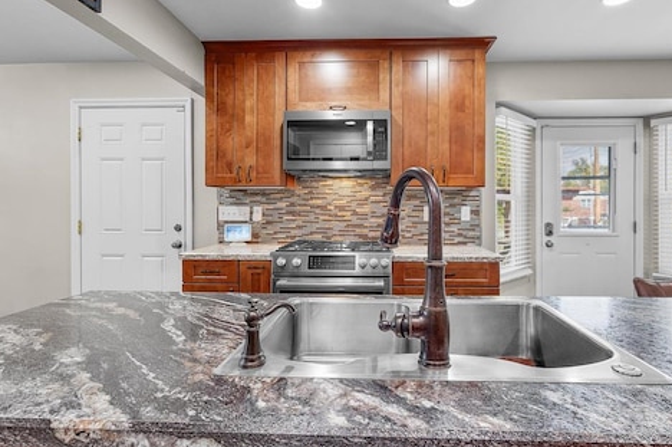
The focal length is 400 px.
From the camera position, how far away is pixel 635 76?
3128 millimetres

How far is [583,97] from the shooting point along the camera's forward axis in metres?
3.20

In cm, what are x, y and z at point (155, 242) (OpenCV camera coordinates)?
(-155, 16, 362)

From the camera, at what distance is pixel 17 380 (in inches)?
31.3

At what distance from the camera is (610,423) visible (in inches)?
22.1

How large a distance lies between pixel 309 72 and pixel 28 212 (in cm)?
287

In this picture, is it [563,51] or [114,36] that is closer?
[114,36]

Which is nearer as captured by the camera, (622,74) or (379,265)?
(379,265)

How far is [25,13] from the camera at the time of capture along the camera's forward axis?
9.31 ft

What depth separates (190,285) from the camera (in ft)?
9.43

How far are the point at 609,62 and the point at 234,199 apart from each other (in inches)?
134

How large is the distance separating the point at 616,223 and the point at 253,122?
346cm

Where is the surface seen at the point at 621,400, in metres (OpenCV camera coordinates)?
(0.47, 0.29, 0.63)

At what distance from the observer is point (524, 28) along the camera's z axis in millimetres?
2650

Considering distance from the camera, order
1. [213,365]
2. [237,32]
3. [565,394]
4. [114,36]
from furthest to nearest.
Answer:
[237,32] → [114,36] → [213,365] → [565,394]

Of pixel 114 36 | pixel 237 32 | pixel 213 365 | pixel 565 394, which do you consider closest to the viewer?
pixel 565 394

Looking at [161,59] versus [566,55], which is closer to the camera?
[161,59]

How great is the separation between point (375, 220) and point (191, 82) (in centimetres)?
177

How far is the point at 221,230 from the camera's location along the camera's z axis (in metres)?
3.54

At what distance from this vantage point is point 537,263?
12.1ft

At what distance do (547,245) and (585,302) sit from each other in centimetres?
271

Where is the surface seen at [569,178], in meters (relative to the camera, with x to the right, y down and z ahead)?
(2.27, -0.43, 3.68)

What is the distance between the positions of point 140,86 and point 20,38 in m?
0.83
